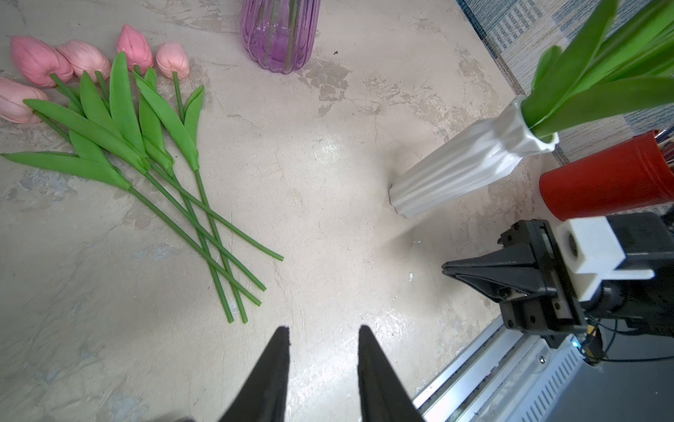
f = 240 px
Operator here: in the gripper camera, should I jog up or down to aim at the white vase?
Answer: Up
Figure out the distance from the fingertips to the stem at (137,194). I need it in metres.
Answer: Around 0.254 m
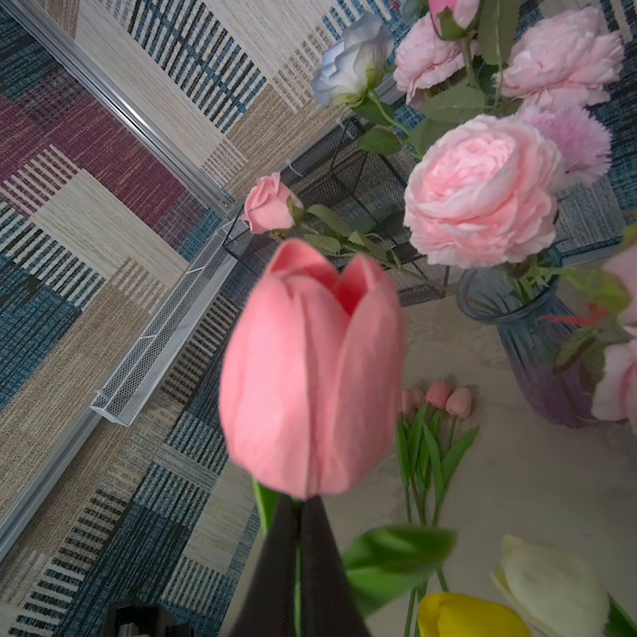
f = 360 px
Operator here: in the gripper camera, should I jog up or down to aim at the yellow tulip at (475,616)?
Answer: Down
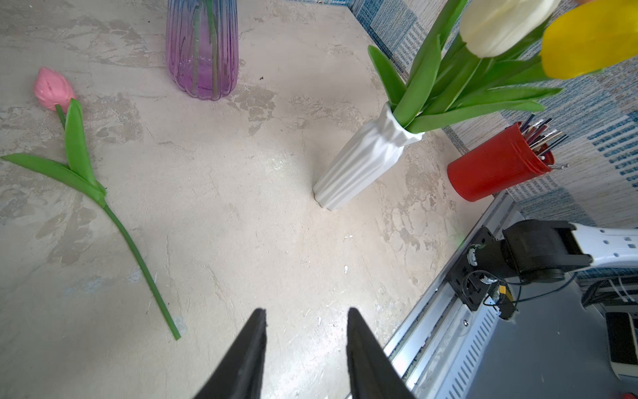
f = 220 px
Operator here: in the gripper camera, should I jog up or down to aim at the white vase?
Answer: Up
